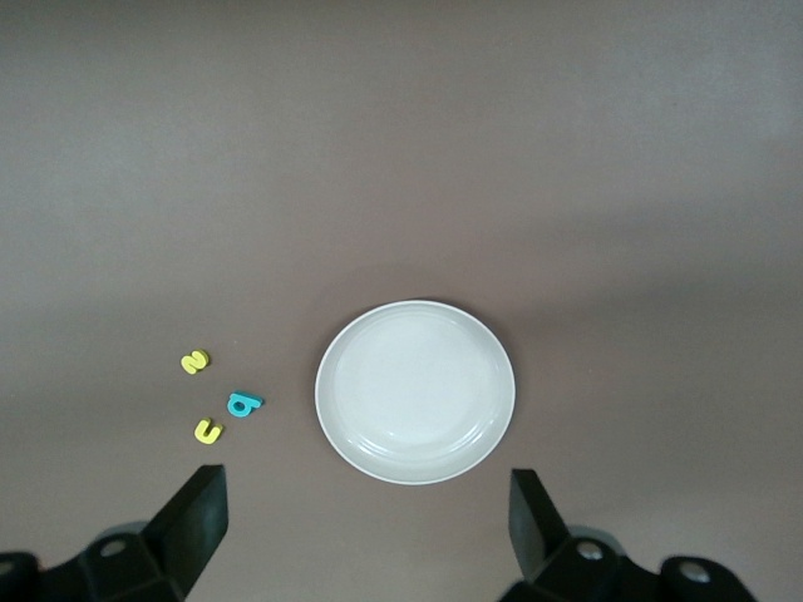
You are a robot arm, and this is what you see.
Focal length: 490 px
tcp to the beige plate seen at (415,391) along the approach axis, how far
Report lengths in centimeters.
33.2 cm.
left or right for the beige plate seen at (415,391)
Right.
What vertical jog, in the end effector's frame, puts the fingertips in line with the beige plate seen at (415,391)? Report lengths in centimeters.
Down 7.1 cm.
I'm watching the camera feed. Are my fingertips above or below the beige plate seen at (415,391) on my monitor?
Below.
